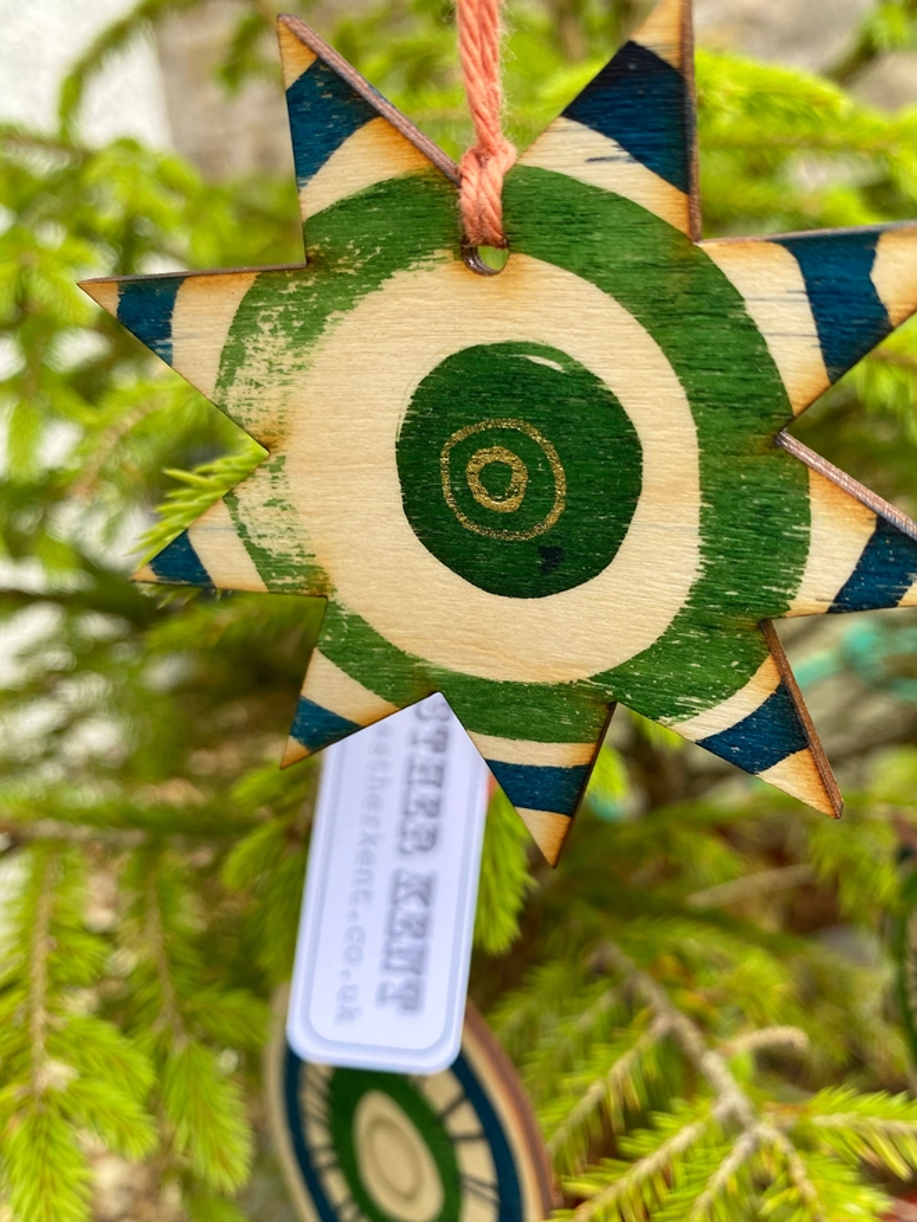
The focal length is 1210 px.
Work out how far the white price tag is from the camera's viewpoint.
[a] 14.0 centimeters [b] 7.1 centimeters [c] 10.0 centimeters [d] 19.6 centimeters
[a]

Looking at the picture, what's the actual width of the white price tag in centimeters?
1.9 centimeters

